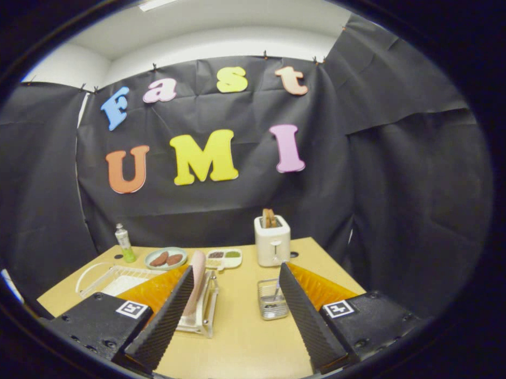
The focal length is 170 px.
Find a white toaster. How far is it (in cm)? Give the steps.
Pixel: (273, 237)
Edges: (255, 242), (290, 239)
Size in pixels = √((290 - 255)² + (242 - 239)²) = 35 px
Real size ≈ 12.5 cm
Distance from the camera = focal length · real size / size in pixels = 170 · 12.5 / 35 = 60.7 cm
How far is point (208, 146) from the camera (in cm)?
87.4
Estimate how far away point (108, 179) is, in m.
0.837
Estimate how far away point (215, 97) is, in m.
0.836
